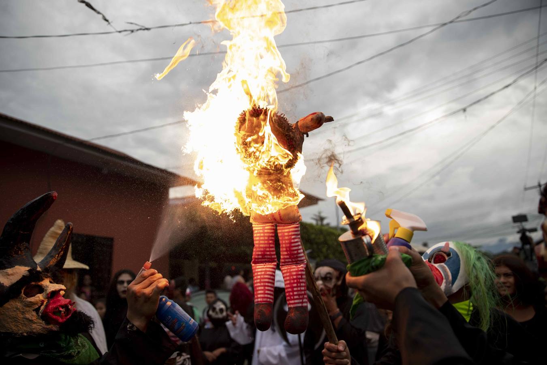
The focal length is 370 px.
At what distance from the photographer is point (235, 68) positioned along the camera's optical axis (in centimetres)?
296

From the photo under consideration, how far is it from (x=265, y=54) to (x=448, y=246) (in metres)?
2.13

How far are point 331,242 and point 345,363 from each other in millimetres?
15822

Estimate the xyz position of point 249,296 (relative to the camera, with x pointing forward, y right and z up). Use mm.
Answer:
(5914, -378, -1812)

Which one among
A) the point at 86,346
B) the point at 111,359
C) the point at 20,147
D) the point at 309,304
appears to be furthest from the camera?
the point at 20,147

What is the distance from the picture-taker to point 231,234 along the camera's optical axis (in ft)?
11.2

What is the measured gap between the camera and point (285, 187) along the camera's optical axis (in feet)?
8.81

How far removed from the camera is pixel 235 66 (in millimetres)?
2973

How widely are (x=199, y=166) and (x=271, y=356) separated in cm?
259

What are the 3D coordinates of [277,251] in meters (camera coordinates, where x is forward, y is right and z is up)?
(3.16, 0.03, -0.59)

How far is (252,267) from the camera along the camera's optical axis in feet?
9.30

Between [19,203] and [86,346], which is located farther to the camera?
[19,203]

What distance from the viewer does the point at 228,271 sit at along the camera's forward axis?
1048 cm

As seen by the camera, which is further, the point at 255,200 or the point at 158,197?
the point at 158,197

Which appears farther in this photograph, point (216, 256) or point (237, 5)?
point (216, 256)

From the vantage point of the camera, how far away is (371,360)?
248 inches

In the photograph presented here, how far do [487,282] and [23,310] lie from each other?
3.31 meters

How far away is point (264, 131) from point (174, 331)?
4.72 feet

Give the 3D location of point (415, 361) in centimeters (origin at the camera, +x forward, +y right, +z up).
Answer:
(119, 45, -57)

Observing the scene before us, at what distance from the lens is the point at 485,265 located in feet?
9.54

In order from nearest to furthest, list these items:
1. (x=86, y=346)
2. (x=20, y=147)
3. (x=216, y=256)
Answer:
(x=86, y=346) < (x=216, y=256) < (x=20, y=147)

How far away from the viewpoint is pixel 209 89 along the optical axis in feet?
9.99

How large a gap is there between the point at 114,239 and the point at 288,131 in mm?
3031
